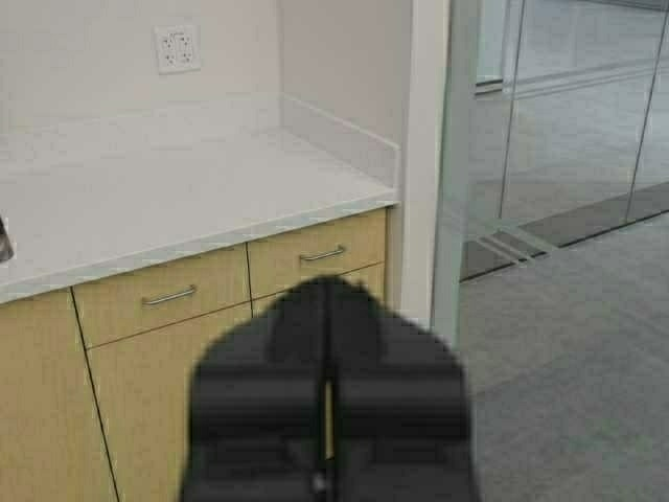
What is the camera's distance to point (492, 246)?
146.5 centimetres

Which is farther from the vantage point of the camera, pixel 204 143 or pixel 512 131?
pixel 204 143

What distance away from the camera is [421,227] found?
4.900 ft

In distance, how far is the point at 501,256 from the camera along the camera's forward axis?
1.46m

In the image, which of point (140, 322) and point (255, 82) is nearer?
point (140, 322)

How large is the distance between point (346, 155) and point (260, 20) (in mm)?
447

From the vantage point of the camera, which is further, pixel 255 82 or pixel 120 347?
pixel 255 82

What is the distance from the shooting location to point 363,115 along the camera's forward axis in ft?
4.92

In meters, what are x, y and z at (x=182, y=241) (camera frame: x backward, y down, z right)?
(-1.259, -0.054, -0.273)

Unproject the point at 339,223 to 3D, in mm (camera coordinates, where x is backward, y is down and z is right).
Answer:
(-1437, -98, 12)

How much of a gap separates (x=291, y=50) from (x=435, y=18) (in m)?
0.53

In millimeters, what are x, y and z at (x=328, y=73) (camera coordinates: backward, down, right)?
(-1586, -450, -10)

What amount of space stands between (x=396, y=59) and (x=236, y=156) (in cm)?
49.5

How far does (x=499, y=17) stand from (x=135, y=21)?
2.727 feet

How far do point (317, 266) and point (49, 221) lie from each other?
534 millimetres

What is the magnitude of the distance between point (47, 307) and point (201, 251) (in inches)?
11.11

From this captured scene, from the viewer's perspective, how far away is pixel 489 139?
139.7cm

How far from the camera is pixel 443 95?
54.37 inches

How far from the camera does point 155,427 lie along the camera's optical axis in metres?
1.42

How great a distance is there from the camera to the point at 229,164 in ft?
5.30

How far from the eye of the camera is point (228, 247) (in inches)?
52.36
